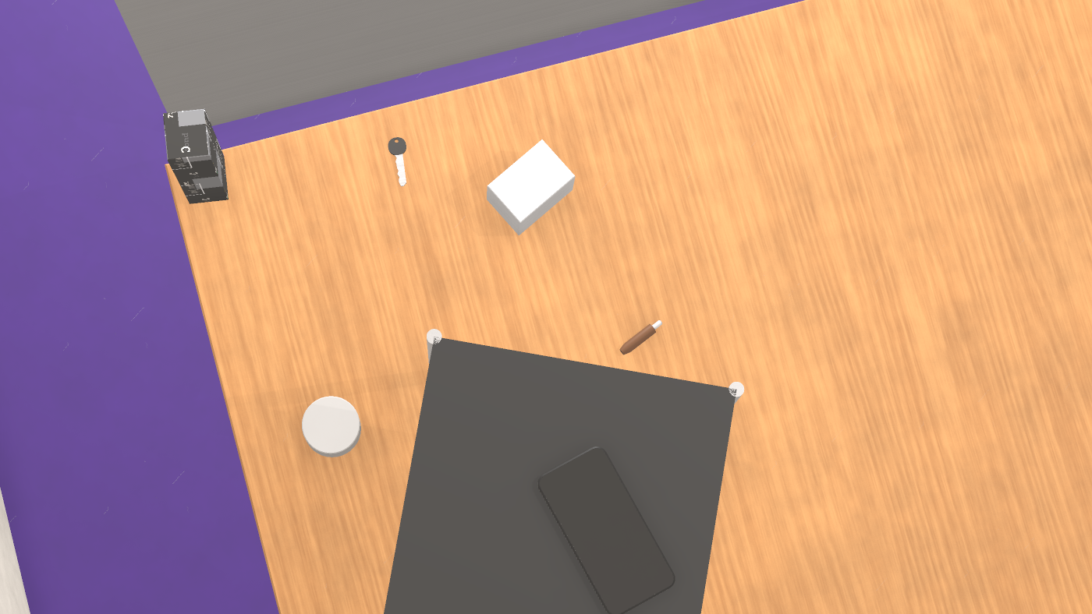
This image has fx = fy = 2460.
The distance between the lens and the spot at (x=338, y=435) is 2.45 m.
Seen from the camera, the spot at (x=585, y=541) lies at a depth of 2.22 m.
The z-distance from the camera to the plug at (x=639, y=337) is 2.50 m.
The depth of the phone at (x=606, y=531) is 2.23 m.
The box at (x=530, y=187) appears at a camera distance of 2.47 m.
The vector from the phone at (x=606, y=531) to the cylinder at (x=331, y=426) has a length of 0.36 m.
